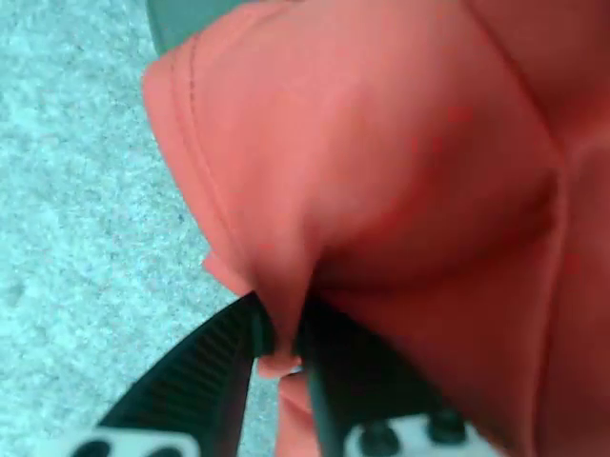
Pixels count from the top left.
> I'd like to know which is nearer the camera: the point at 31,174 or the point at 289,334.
The point at 289,334 is in front.
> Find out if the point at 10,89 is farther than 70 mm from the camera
yes
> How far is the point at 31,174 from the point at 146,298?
roughly 60 mm
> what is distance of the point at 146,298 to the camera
168 mm from the camera.
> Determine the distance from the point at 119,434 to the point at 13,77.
Looks like 124 mm.
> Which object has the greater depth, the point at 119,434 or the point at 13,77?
That's the point at 13,77.
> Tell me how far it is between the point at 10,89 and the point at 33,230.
roughly 49 mm
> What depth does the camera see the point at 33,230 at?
Somewhere near 158 mm.
